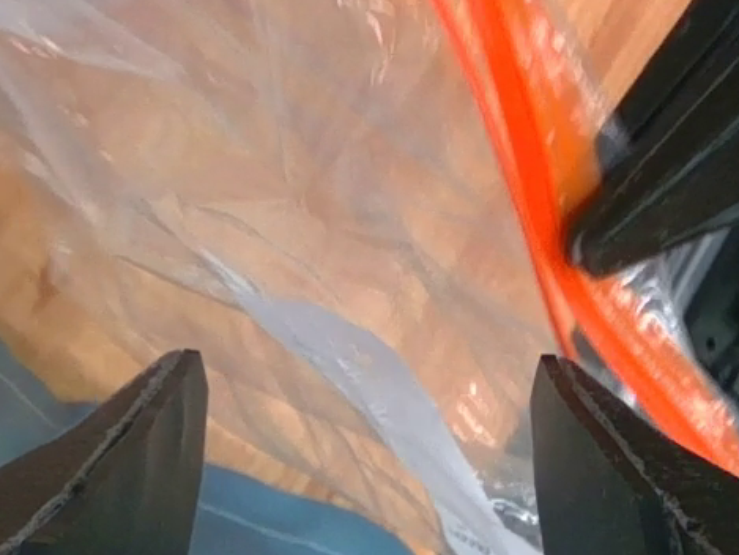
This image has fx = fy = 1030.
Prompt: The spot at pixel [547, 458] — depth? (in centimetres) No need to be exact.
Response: 14 centimetres or so.

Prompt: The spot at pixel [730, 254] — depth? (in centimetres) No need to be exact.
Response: 52 centimetres or so.

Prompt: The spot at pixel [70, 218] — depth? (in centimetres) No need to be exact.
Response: 39 centimetres or so.

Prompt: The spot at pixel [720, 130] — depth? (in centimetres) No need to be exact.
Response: 14 centimetres or so.

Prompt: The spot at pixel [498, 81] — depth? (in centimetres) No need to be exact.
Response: 15 centimetres or so.

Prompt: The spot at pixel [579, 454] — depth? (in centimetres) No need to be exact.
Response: 12 centimetres or so.

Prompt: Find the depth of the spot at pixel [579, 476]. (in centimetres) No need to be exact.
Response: 12 centimetres.

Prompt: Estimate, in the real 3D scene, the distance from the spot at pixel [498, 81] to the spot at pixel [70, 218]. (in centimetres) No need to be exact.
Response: Estimated: 28 centimetres.

